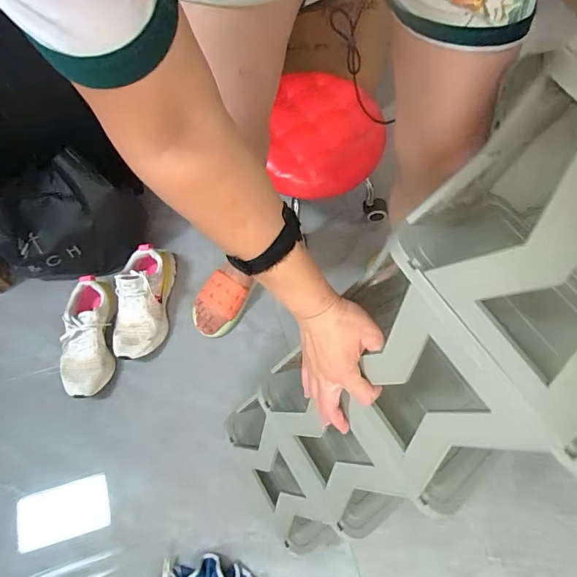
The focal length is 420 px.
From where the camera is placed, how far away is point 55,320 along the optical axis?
1.110m

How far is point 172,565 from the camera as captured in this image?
754 millimetres

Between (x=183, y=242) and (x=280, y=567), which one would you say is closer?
(x=280, y=567)

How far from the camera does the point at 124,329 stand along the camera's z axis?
0.881 m

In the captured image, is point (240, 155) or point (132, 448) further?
point (132, 448)

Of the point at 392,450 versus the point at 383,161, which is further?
the point at 383,161

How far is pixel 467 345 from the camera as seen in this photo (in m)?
0.356

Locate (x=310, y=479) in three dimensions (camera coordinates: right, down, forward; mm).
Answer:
(29, 260, 577)

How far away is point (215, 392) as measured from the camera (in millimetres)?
909

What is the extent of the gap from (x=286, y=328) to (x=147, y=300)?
1.000 ft

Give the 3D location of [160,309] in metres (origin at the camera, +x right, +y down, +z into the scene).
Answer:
(-0.277, 0.045, 0.918)

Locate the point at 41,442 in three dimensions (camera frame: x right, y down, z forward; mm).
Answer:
(-553, 345, 953)

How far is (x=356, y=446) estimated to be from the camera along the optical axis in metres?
0.624

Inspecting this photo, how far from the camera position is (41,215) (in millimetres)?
857

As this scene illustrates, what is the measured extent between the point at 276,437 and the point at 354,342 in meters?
0.265

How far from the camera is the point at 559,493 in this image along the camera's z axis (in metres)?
0.789

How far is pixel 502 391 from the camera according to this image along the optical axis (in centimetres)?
34.2

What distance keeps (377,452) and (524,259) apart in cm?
26.6

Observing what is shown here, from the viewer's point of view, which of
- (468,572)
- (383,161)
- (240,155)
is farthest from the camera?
(383,161)

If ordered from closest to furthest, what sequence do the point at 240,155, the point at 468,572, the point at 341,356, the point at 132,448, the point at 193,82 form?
the point at 193,82 → the point at 240,155 → the point at 341,356 → the point at 468,572 → the point at 132,448

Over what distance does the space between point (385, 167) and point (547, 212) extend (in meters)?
0.697

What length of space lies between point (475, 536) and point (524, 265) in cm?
68.1

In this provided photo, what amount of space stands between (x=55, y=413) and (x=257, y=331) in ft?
1.730
